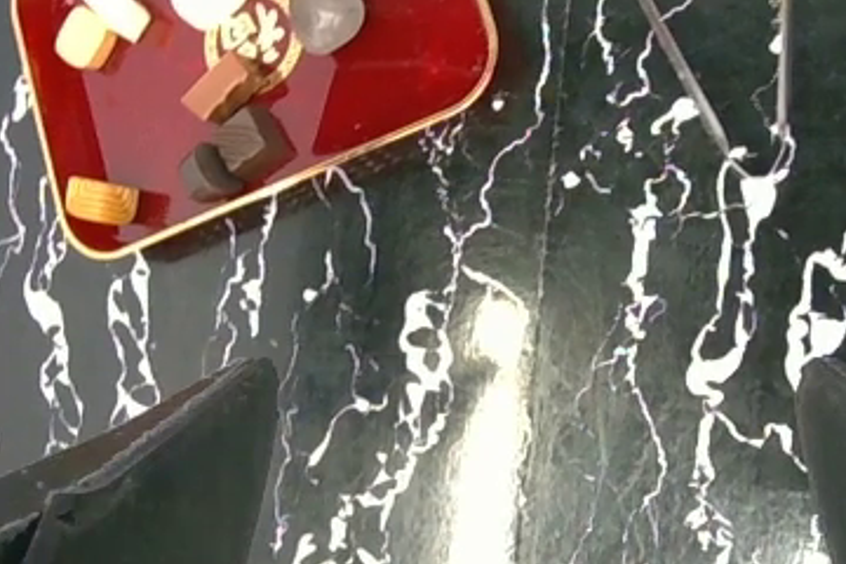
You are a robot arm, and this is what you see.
Q1. If I add a logo on one half, which half makes it overlap the gold emblem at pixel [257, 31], left or right?
A1. Left

Q2. If a grasp were aimed at the exact centre of this view, on which side of the gold emblem would the gripper close, right or left?
A2. Right

